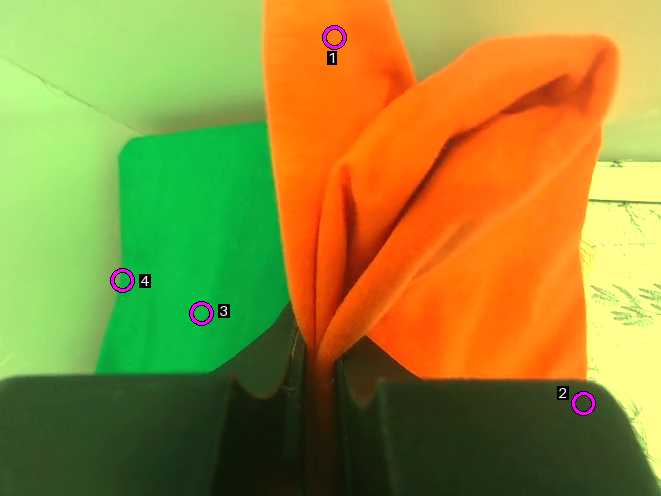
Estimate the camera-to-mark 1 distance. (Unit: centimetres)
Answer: 14 cm
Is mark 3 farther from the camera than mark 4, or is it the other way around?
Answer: mark 4
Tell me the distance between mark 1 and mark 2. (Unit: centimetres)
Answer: 14 cm
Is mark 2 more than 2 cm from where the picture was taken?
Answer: yes
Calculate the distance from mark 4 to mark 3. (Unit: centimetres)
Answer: 9 cm
